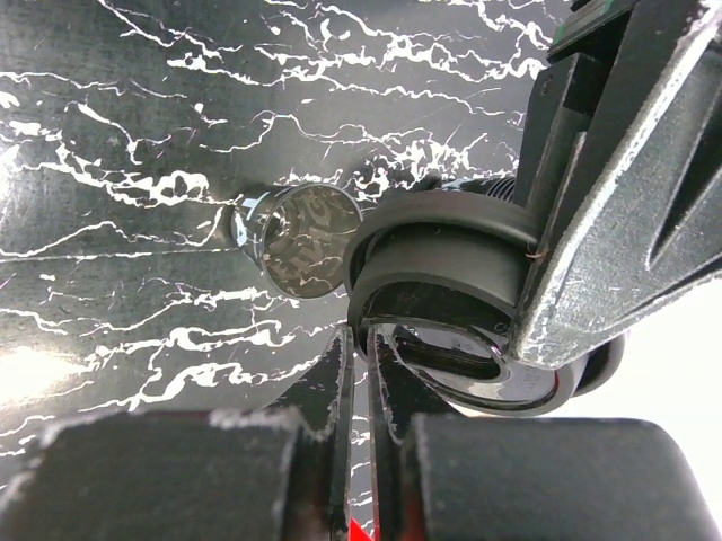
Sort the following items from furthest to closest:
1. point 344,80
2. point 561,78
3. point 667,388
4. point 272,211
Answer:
point 667,388 → point 344,80 → point 272,211 → point 561,78

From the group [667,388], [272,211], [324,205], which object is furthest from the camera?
[667,388]

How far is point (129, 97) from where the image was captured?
0.308 m

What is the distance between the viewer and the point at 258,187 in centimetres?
38.5

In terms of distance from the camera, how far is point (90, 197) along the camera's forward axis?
0.310 metres

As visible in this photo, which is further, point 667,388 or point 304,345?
point 667,388

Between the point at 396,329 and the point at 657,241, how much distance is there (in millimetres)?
74

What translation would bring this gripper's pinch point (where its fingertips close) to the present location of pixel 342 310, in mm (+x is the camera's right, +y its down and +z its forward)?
(-23, 19, 331)

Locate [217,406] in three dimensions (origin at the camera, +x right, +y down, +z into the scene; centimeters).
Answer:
(-14.1, 12.5, 41.9)

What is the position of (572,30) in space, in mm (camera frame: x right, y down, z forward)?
(57, -67, 121)

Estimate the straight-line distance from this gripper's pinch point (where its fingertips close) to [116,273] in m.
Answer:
0.265

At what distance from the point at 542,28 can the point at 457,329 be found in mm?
578

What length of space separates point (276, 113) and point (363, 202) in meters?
0.127

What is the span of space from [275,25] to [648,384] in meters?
0.611

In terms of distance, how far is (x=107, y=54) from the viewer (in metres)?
0.294

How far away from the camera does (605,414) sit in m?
0.621

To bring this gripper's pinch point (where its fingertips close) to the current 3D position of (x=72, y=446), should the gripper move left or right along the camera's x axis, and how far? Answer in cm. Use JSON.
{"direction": "left", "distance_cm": 2.0}

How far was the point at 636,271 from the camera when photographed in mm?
95

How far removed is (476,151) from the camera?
54.2 cm

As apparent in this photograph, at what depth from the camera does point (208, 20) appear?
0.325m

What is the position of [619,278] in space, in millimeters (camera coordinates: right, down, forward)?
(55, 1, 96)

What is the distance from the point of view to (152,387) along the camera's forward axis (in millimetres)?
375

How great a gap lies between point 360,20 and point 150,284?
296 millimetres

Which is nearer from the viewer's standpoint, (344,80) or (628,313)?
(628,313)

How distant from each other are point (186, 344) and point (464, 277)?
0.336m

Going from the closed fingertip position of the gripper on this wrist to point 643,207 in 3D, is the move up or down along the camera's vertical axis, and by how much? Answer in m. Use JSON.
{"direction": "up", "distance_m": 0.033}

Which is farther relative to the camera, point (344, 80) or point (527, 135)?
point (344, 80)
